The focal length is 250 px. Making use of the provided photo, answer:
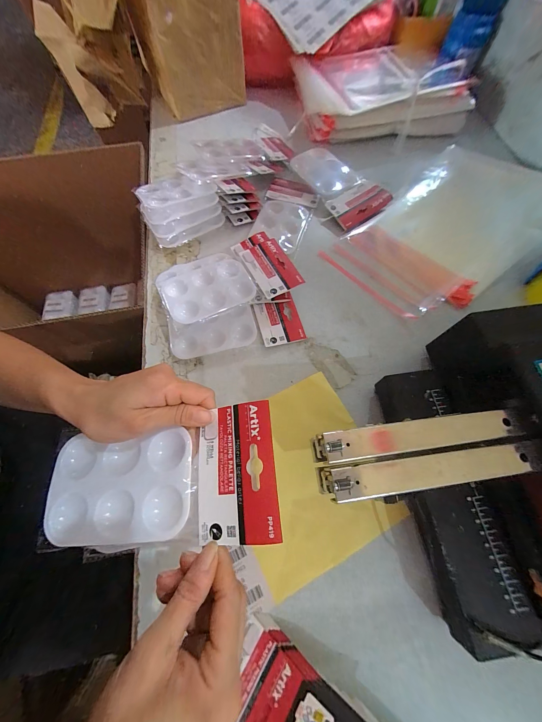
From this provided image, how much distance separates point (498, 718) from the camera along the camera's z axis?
0.771 feet

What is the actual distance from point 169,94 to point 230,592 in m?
0.90

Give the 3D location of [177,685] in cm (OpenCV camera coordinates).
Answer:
(-4.9, 17.2, 13.2)

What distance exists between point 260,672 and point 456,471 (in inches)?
10.17

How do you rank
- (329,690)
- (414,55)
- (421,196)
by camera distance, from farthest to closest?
(414,55)
(421,196)
(329,690)

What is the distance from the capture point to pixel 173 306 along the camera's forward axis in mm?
344

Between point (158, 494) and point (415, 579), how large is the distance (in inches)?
11.21

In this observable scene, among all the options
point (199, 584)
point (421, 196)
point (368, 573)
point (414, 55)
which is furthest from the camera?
point (414, 55)

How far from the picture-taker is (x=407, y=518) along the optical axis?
0.28 m

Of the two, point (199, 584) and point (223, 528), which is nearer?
point (199, 584)

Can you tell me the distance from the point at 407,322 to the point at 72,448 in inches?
16.92

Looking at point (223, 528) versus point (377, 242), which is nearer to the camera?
point (223, 528)

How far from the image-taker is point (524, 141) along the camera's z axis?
0.48m

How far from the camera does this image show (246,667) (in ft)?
0.78

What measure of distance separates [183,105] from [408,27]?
0.51 metres

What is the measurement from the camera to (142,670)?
133mm

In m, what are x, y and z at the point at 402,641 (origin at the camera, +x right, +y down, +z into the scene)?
(0.132, 0.281, 0.250)

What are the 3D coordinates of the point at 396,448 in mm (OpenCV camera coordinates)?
(108, 75, 215)

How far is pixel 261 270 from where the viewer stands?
0.38 m

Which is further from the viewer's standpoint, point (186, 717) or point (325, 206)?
point (325, 206)

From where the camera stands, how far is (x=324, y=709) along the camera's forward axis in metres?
0.21

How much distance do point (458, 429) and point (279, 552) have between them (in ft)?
0.75

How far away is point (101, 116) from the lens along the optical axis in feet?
2.10
